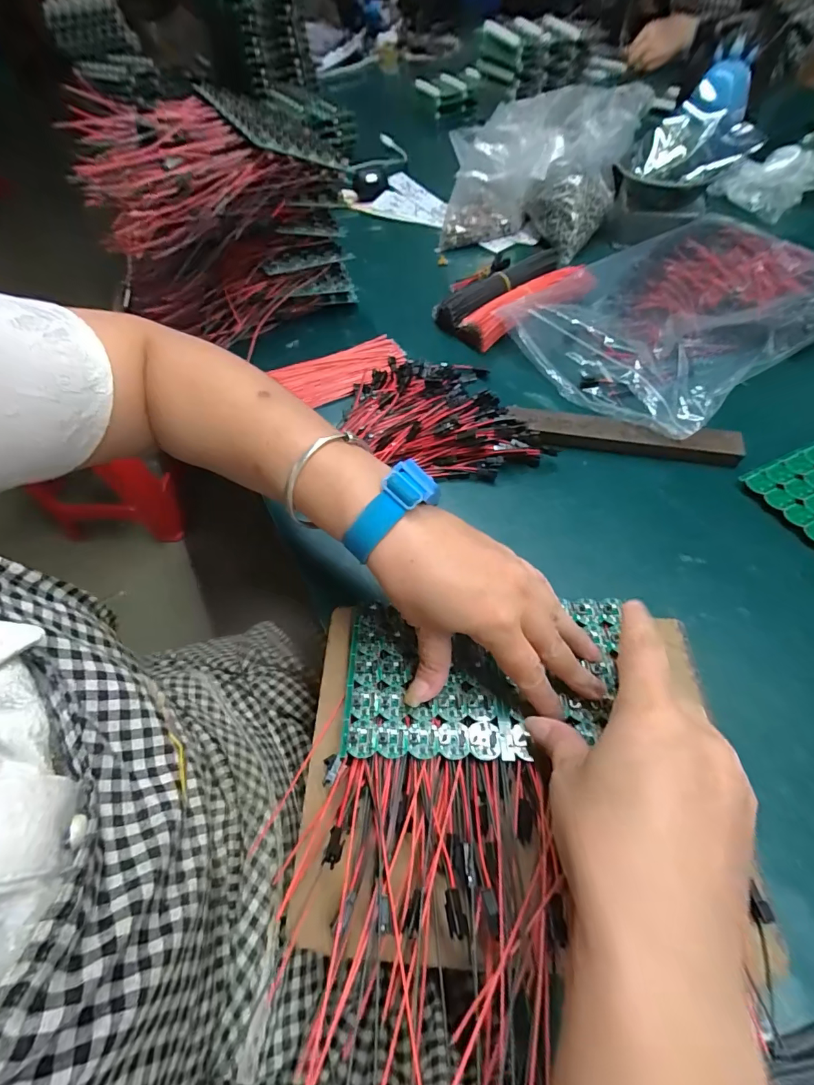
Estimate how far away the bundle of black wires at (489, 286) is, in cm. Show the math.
Edge pixels: (436, 324), (552, 249)
True span ≈ 17.0 cm
Span in the image = √((552 − 436)² + (324 − 249)²) = 138 px
Focal length ≈ 440 px
Depth = focal length × true span / span in the image = 440 × 17.0 / 138 = 54.2 cm
